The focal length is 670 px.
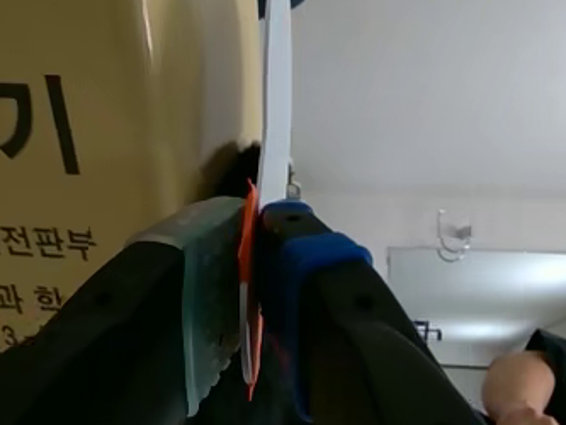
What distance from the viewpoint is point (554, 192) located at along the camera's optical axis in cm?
229.1

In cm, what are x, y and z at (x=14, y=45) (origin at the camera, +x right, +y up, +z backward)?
(-4.8, 3.0, -12.1)

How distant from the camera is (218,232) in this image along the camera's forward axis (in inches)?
4.34

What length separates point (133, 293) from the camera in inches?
3.44

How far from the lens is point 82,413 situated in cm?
7.5

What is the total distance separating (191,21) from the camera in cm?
14.0

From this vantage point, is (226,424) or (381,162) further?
(381,162)

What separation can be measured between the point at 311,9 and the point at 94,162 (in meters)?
1.436

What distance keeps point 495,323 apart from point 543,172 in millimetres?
1007

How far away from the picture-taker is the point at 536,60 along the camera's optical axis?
5.111 ft

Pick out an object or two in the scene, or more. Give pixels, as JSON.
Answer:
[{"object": "disc", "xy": [274, 92]}]

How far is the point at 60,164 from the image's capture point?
132mm

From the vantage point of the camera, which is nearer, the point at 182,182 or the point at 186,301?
the point at 186,301

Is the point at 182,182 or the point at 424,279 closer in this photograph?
the point at 182,182

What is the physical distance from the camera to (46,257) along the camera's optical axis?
0.144 m

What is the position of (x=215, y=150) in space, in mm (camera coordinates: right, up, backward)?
(-16, 15, -161)

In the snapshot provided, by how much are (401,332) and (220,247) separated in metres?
0.038

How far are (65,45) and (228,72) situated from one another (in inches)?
2.29
